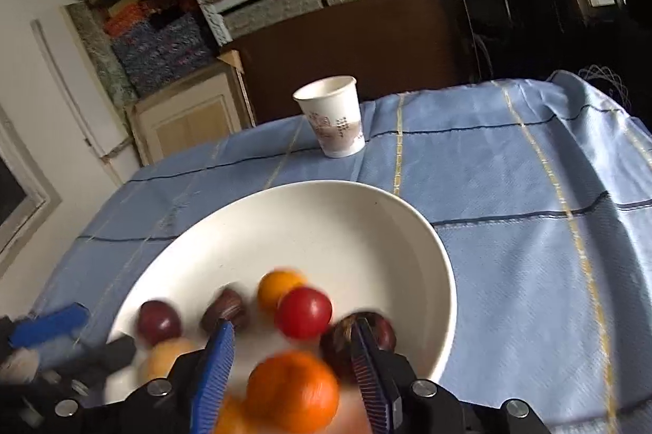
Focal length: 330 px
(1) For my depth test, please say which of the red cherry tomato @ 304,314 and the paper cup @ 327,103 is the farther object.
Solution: It's the paper cup.
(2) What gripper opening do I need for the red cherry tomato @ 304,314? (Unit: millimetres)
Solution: Close to 29 millimetres.
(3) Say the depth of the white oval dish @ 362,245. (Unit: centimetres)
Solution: Somewhere near 24.6 centimetres.
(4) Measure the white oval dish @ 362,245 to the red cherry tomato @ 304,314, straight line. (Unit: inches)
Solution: They're about 3.8 inches apart.
